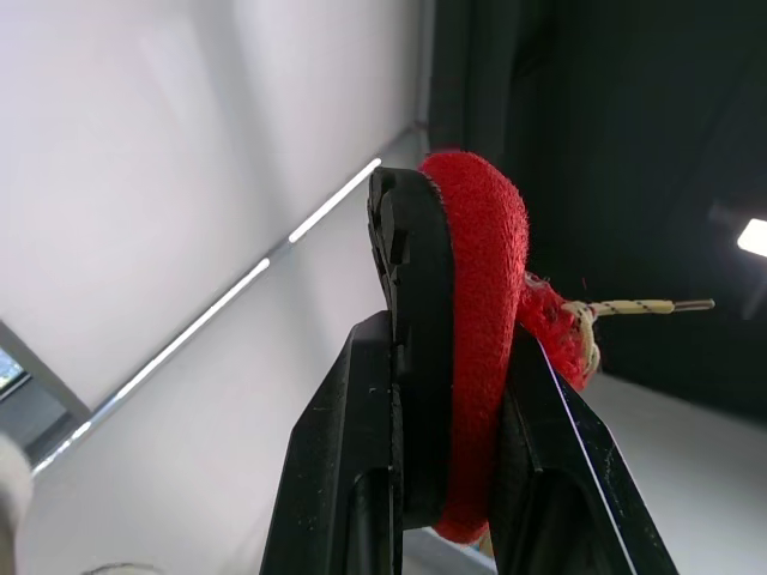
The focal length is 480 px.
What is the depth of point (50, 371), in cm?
93.1
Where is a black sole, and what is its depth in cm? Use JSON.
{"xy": [409, 228], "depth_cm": 7.4}
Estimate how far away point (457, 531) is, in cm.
7.4
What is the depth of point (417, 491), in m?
0.071
